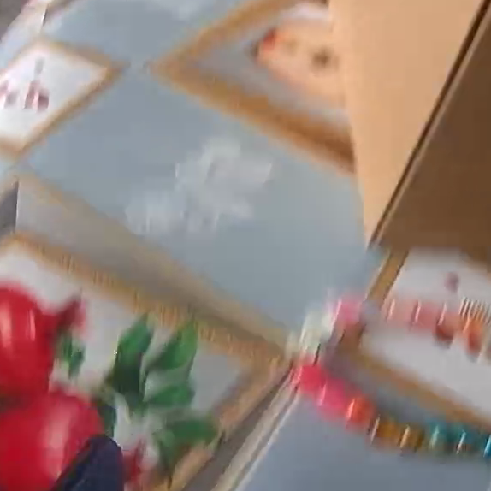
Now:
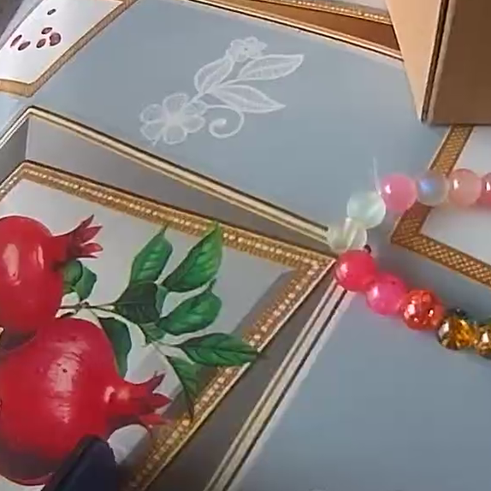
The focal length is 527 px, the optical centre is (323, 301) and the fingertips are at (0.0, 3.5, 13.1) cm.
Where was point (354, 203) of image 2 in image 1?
[309, 316]
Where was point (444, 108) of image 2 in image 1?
[389, 236]
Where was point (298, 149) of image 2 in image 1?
[263, 257]
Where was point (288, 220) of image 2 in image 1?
[254, 319]
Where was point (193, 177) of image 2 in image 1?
[172, 270]
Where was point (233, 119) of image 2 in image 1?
[208, 219]
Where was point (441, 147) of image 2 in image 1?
[382, 269]
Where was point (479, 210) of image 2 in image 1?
[408, 330]
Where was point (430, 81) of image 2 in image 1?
[384, 215]
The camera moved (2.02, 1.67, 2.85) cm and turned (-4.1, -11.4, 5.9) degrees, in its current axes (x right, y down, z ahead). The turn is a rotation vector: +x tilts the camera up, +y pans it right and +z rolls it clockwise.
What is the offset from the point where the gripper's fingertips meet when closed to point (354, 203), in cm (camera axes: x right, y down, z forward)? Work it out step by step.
Match in image 1: (309, 316)
Lens distortion: small
Corrected for the turn = (309, 316) rotated by (4.1, 11.4, -5.9) degrees = (414, 274)
Disparity in y = 274 − 203 = 71 px
Pixels from centre = 274 − 301 = -27 px
Depth = (focal length × move down − pixels from centre × move ahead) ÷ disparity = (527 × 1.67 − (-27) × 2.85) ÷ 71 = (880.09 − (-76.95)) ÷ 71 = 957.04 ÷ 71 = 13.5 cm
Right of the camera = (x − centre x) × depth ÷ focal length = (354 − 323) × 13.5 ÷ 527 = 0.8 cm
Down from the camera = (y − centre y) × depth ÷ focal length = (203 − 301) × 13.5 ÷ 527 = -2.5 cm
Offset = (right, down, depth) − fingertips = (0.8, -2.5, 13.5) − (0.0, 3.5, 13.1) = (0.8, -6.0, 0.4) cm
Between the fingers? no
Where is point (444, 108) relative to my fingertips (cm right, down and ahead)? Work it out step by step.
Match in image 1: (389, 236)
Lens distortion: too large to triangulate
Depth by eye ≈ 14.4 cm
Right of the camera ≈ 3.5 cm
Down from the camera ≈ -5.6 cm
Offset = (right, down, depth) − fingertips = (3.5, -5.6, 14.4) − (0.0, 3.5, 13.1) = (3.5, -9.1, 1.3) cm
Between the fingers? no
